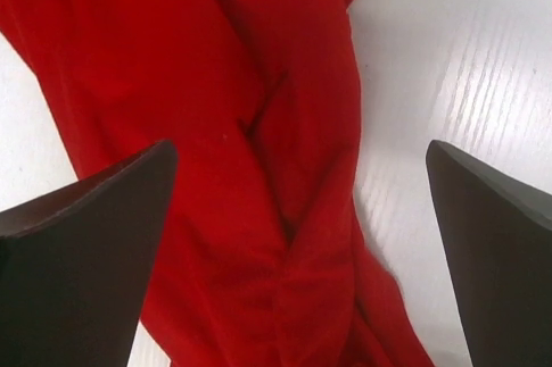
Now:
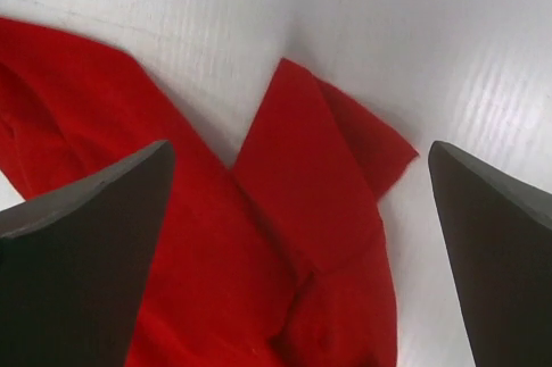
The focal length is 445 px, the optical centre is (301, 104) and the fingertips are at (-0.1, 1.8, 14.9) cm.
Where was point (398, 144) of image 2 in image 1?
out of view
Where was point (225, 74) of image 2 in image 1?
out of view
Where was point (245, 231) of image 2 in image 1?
[220, 32]
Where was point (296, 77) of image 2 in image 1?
out of view
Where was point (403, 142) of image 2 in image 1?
out of view
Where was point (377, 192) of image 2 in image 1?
out of view
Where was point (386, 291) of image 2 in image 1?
[353, 89]
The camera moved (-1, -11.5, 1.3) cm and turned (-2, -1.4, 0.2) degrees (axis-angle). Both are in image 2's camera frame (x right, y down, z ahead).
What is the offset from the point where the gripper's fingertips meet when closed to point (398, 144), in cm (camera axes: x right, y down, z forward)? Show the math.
Match in image 1: out of view, so can't triangulate
Estimated depth ≈ 22.4 cm
Right of the camera = (x - centre x) * depth / focal length = (398 - 301) * 22.4 / 445 = 4.9 cm
Down from the camera = (y - centre y) * depth / focal length = (144 - 104) * 22.4 / 445 = 2.0 cm
Offset = (right, down, depth) - fingertips = (4.9, 2.0, 22.4) - (-0.1, 1.8, 14.9) = (5.0, 0.2, 7.5) cm
Between the fingers? no
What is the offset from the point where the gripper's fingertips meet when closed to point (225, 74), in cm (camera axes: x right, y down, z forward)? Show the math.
Match in image 1: out of view, so can't triangulate
Estimated depth ≈ 24.2 cm
Right of the camera = (x - centre x) * depth / focal length = (225 - 301) * 24.2 / 445 = -4.1 cm
Down from the camera = (y - centre y) * depth / focal length = (74 - 104) * 24.2 / 445 = -1.6 cm
Offset = (right, down, depth) - fingertips = (-4.1, -1.6, 24.2) - (-0.1, 1.8, 14.9) = (-4.0, -3.4, 9.3) cm
Between the fingers? no
